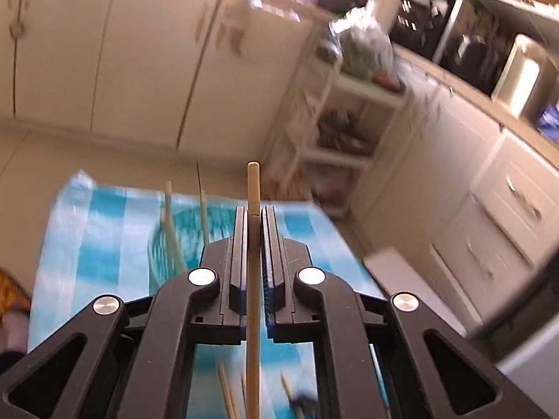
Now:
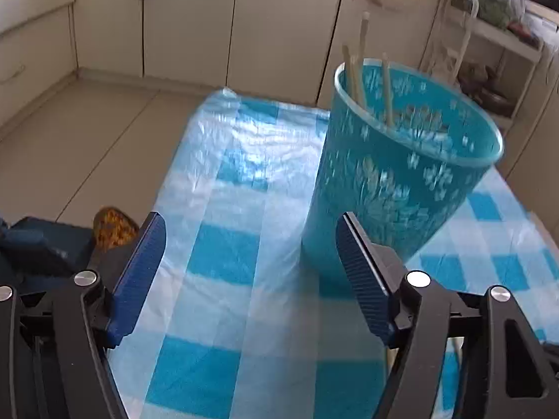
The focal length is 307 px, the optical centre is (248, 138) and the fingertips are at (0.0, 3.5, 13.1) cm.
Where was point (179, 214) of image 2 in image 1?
[51, 313]
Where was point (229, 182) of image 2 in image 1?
[87, 277]
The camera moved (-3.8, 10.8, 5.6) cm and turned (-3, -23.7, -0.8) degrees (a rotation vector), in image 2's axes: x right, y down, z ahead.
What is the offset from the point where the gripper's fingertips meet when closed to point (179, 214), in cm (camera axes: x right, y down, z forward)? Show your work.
Same point in image 1: (51, 313)
Lens distortion: too large to triangulate
Depth ≈ 27.6 cm
Right of the camera ≈ -6.5 cm
Down from the camera ≈ 7.1 cm
Offset = (right, down, depth) - fingertips = (-6.5, 7.1, 27.6) - (0.0, 3.5, 13.1) = (-6.5, 3.6, 14.5) cm
Is that point where the fingertips would close? no
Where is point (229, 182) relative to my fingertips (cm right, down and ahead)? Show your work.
Same point in image 1: (87, 277)
Lens distortion: too large to triangulate
Depth ≈ 31.9 cm
Right of the camera = (x - centre x) * depth / focal length = (229 - 248) * 31.9 / 307 = -2.0 cm
Down from the camera = (y - centre y) * depth / focal length = (182 - 138) * 31.9 / 307 = 4.6 cm
Offset = (right, down, depth) - fingertips = (-2.0, 4.6, 31.9) - (0.0, 3.5, 13.1) = (-2.0, 1.1, 18.8) cm
Is that point where the fingertips would close? no
